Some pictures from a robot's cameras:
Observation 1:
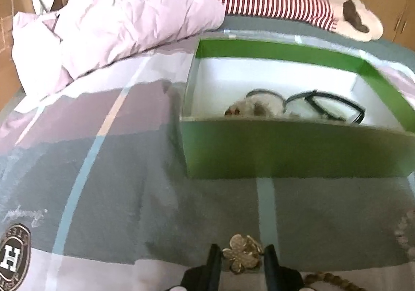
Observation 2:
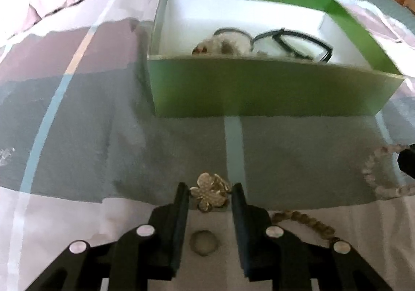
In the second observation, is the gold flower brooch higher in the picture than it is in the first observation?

Yes

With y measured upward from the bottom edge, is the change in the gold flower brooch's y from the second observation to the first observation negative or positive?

Negative

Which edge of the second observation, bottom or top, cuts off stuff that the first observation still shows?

Top

